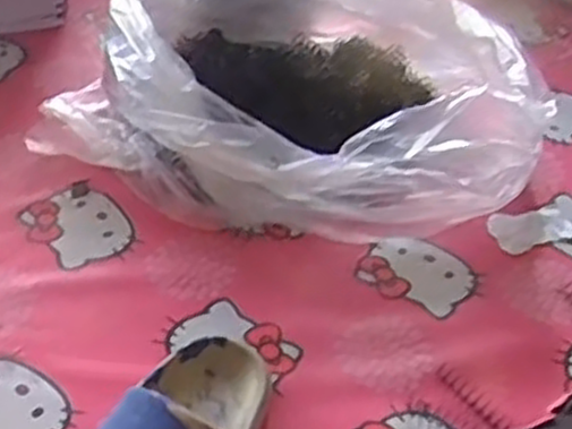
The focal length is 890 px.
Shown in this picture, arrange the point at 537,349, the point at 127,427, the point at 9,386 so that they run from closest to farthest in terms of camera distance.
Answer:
the point at 127,427
the point at 9,386
the point at 537,349

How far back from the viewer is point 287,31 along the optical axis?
0.823 metres

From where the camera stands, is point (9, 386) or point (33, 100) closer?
point (9, 386)

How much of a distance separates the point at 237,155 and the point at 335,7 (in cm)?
24.4

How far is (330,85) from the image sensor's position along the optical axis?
2.453 feet

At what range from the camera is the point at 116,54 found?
69.2cm

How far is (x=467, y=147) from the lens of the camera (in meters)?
0.704

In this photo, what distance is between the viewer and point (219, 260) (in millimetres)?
661

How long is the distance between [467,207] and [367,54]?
6.43 inches

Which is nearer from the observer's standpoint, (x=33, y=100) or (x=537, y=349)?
(x=537, y=349)

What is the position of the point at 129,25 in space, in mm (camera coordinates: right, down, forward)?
(-124, -151, 698)

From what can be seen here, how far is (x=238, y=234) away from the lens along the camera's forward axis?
27.83 inches

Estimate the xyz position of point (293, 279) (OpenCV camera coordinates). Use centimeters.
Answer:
(0.5, 4.7, 65.5)

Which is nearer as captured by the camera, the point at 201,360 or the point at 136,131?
the point at 201,360

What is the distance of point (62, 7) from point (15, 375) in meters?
0.427

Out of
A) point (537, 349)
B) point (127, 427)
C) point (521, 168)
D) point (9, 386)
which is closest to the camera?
point (127, 427)

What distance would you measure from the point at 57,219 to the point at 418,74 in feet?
1.189

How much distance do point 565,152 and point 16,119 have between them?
0.480 m

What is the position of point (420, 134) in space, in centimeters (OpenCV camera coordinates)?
(10.1, -6.1, 68.0)

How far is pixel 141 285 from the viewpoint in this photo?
646mm

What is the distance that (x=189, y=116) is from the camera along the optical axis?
0.654 meters

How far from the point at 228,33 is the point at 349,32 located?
0.116 metres

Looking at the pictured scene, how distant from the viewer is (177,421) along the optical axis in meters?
0.499
